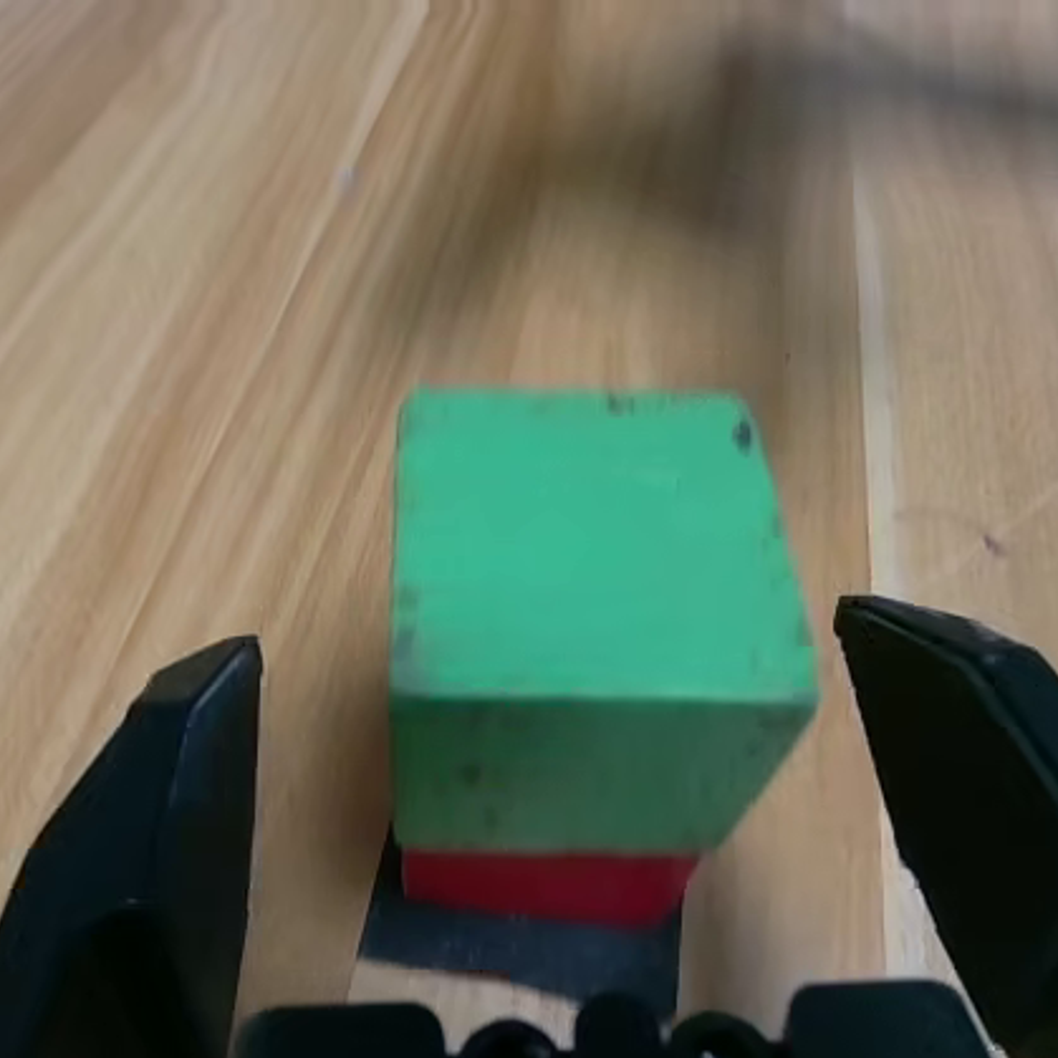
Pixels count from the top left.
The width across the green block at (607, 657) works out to 42 millimetres.
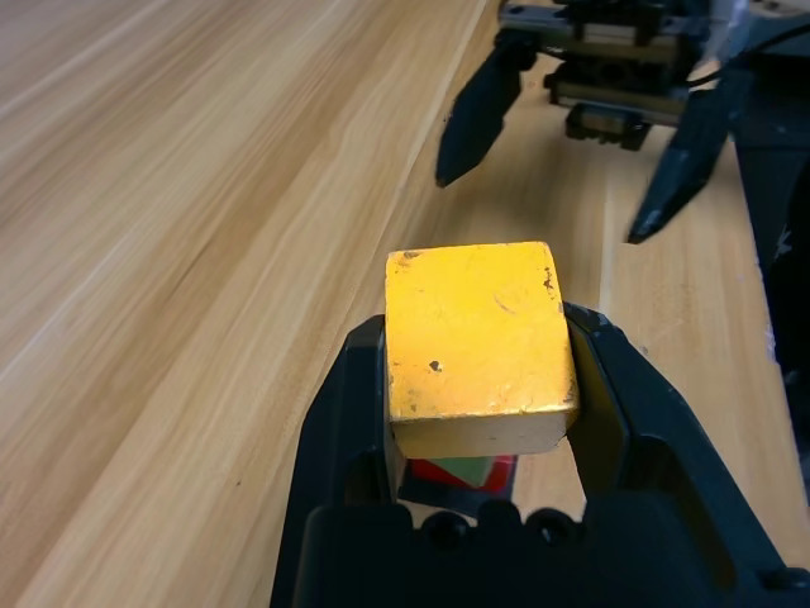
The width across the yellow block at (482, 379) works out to 38 millimetres.
